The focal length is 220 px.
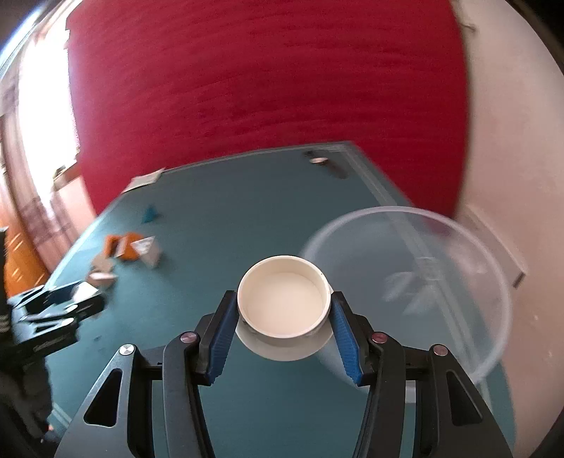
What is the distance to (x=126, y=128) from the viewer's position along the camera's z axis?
1.918ft

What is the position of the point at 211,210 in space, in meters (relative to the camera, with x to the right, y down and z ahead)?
(-0.129, -0.053, 0.379)

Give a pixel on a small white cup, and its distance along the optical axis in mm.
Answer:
(283, 301), 116 mm

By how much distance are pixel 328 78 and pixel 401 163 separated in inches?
14.45

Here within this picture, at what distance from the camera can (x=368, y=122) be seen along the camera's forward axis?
0.565 meters

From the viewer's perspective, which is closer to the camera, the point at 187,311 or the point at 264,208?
the point at 187,311

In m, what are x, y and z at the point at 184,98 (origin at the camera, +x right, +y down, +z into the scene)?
(-0.315, -0.453, 0.542)

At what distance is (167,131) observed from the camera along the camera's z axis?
607 mm

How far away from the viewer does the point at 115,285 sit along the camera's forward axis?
0.255 m

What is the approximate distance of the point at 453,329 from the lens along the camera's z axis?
144 mm

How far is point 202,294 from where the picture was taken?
9.03 inches

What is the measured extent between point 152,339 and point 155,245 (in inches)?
6.02

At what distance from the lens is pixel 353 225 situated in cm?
24.6

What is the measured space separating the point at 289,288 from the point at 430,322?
14.7cm

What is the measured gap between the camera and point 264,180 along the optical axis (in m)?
0.446

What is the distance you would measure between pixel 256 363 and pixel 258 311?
3.29 inches

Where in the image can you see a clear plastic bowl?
(458, 246)

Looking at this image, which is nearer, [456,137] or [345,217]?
[345,217]

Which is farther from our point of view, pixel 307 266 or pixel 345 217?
pixel 345 217
